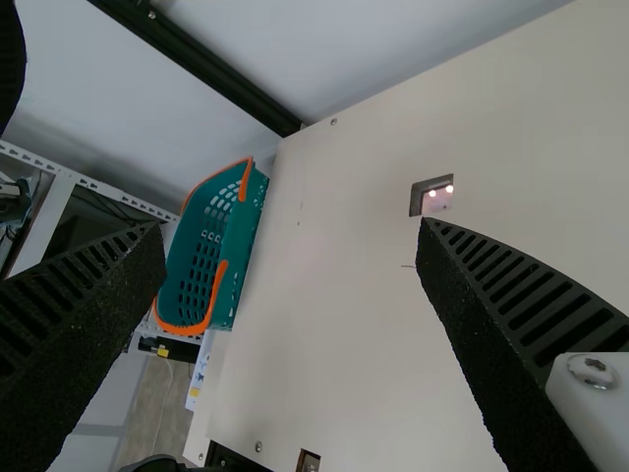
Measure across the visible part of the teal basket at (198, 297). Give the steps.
Physical size ~ 38.6 cm
Edge pixels: (187, 335), (230, 166)
Apparent size = sqrt((230 - 187)**2 + (335 - 166)**2) = 174 px
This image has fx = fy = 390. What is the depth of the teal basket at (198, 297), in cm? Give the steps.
Depth = focal length * physical size / apparent size = 390 * 38.6 / 174 = 86.5 cm
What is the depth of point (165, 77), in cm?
79.9
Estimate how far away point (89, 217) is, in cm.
126.5
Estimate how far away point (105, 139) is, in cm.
111.2
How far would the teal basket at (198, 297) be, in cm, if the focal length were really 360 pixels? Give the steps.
Depth = focal length * physical size / apparent size = 360 * 38.6 / 174 = 79.9 cm
